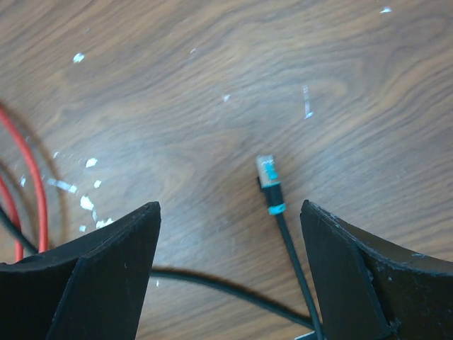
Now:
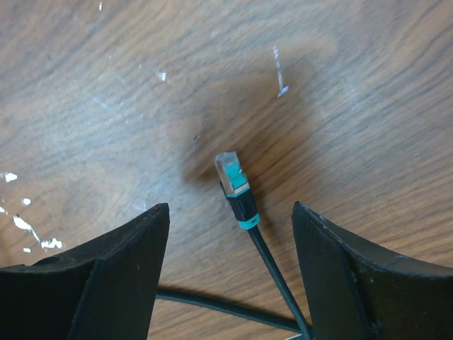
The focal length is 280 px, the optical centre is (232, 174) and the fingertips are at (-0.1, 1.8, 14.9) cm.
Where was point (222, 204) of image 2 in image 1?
[256, 197]
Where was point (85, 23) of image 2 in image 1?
[181, 59]
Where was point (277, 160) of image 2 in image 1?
[301, 164]
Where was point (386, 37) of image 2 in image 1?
[378, 86]
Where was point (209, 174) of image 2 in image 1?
[249, 172]
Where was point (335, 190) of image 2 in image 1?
[343, 192]
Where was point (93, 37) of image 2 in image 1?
[183, 67]
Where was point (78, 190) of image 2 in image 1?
[143, 177]
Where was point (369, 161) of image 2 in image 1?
[368, 171]
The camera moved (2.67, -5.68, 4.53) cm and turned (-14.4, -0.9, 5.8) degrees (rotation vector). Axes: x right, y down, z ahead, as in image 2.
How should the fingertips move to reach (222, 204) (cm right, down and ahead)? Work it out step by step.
In image 1: (256, 197)
Lens distortion: small
Without the rotation = (256, 197) rotated by (14.4, 0.9, -5.8) degrees = (259, 123)
Parallax in y = 123 - 204 = -81 px
Pixels from centre = 123 - 174 = -51 px
Depth = (focal length * move down - pixels from centre * move ahead) / parallax = (280 * (-5.68) - (-51) * 4.53) / (-81) = (-1590.4 - (-231.03)) / (-81) = -1359.37 / (-81) = 16.8 cm
Right of the camera = (x - centre x) * depth / focal length = (222 - 232) * 16.8 / 280 = -0.6 cm
Down from the camera = (y - centre y) * depth / focal length = (204 - 174) * 16.8 / 280 = 1.8 cm
Offset = (right, down, depth) - fingertips = (-0.6, 1.8, 16.8) - (-0.1, 1.8, 14.9) = (-0.5, 0.0, 1.9) cm
Between the fingers? maybe
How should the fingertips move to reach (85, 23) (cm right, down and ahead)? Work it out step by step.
In image 1: (181, 59)
Lens distortion: small
Without the rotation = (181, 59) rotated by (14.4, 0.9, -5.8) degrees = (161, -27)
Parallax in x = 161 - 85 = 76 px
Pixels from centre = 161 - 232 = -71 px
Depth = (focal length * move right - pixels from centre * move ahead) / parallax = (280 * 2.67 - (-71) * 4.53) / 76 = (747.6 - (-321.63)) / 76 = 1069.23 / 76 = 14.1 cm
Right of the camera ≈ -7.5 cm
Down from the camera ≈ -7.8 cm
Offset = (right, down, depth) - fingertips = (-7.5, -7.8, 14.1) - (-0.1, 1.8, 14.9) = (-7.4, -9.6, -0.8) cm
Between the fingers? no
